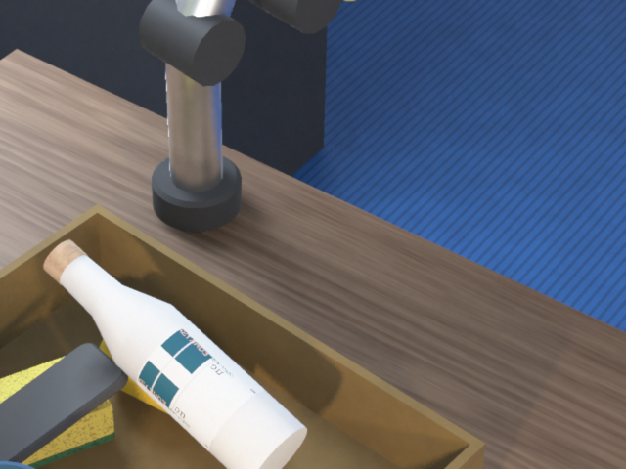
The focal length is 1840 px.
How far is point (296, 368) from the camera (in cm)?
143.9
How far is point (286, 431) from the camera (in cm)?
130.4
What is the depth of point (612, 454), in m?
1.431
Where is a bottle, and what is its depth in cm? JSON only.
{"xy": [181, 367], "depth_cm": 132.1}
